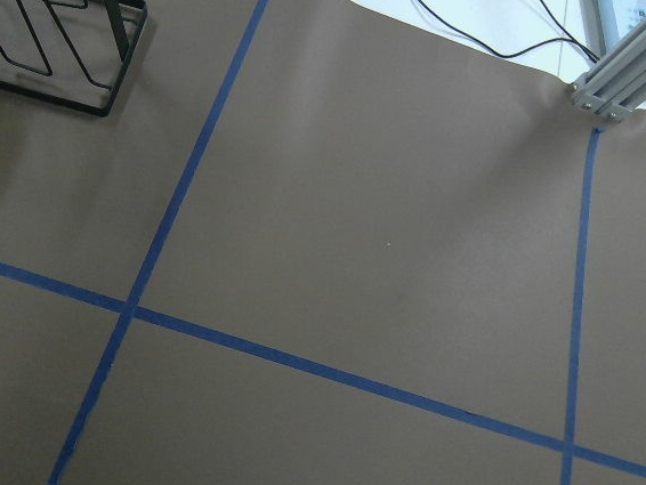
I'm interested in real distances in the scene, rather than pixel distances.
the spot at pixel (632, 426) distance from the spot at pixel (308, 51): 48.7 centimetres
camera-to-spot at pixel (632, 426) distance: 49.2 centimetres
nearer of the spot at pixel (293, 39) and the spot at pixel (146, 268): The spot at pixel (146, 268)
distance camera to the spot at pixel (308, 51): 56.1 centimetres
sensor-to-spot at pixel (6, 93) distance: 48.1 centimetres
